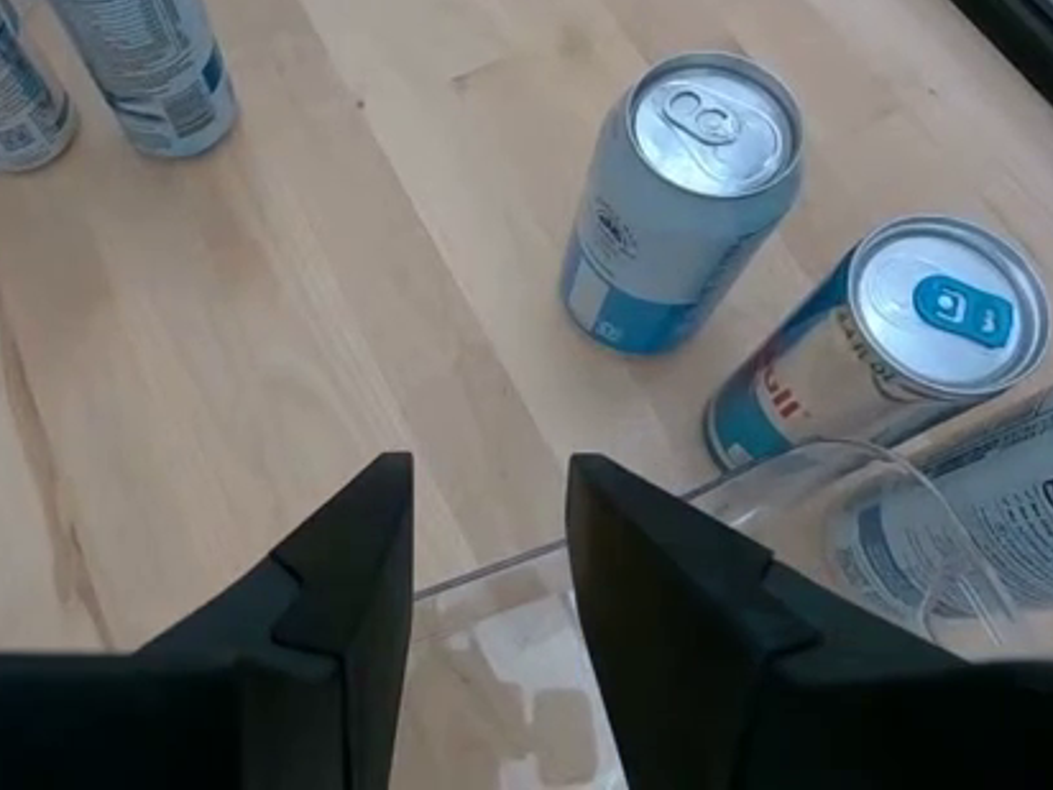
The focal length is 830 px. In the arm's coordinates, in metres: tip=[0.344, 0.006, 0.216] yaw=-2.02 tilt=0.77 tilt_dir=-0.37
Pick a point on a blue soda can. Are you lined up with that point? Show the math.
Blue soda can: pixel (699, 152)
Where the gripper would land if lowered straight down: (488, 620)
Offset right in the image ≈ 0.067 m
Offset up in the image ≈ 0.124 m
Image right, in the arm's axes = (cos(yaw), sin(yaw)) = (cos(-2.02), sin(-2.02)) = (-0.434, -0.901)
Image up, in the arm's axes = (-sin(yaw), cos(yaw)) = (0.901, -0.434)
Move = offset right × image right + offset up × image up = 0.067 × (-0.434, -0.901) + 0.124 × (0.901, -0.434) = (0.083, -0.114) m
Target = tip + move = (0.344, 0.006) + (0.083, -0.114) = (0.427, -0.108) m
Distance to move = √(0.083² + (-0.114)²) = 0.141 m
Lined up (within 0.02 m)? 0.141 ≥ 0.02, so no
